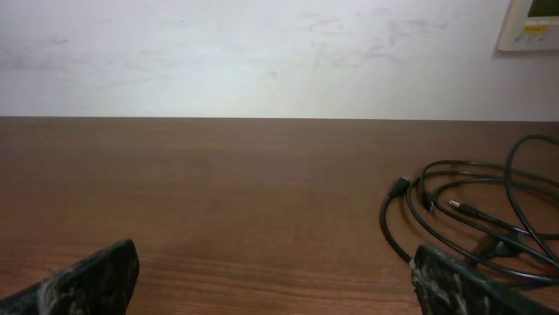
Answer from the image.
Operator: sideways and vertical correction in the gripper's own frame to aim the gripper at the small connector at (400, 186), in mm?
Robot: 169 millimeters right; 130 millimeters down.
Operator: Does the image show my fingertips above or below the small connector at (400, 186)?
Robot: Below.
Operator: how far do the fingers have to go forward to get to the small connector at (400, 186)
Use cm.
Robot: Approx. 26.8 centimeters.
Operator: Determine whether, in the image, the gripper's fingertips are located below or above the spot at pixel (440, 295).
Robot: Above.
